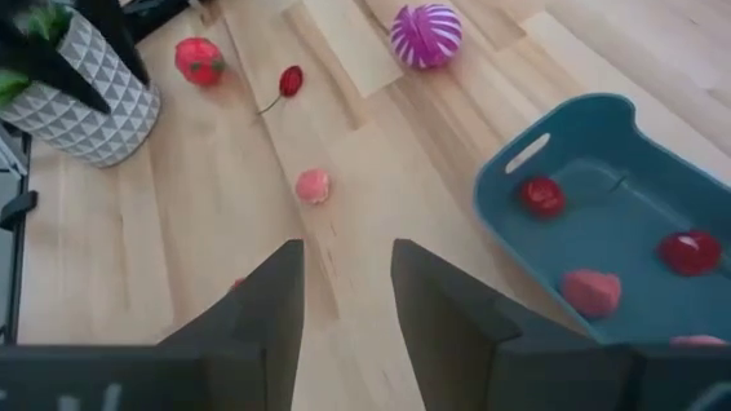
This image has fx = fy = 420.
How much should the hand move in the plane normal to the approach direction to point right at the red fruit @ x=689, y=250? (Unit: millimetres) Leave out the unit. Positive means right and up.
+187, -55
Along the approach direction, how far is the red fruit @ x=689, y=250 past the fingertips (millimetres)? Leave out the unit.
96
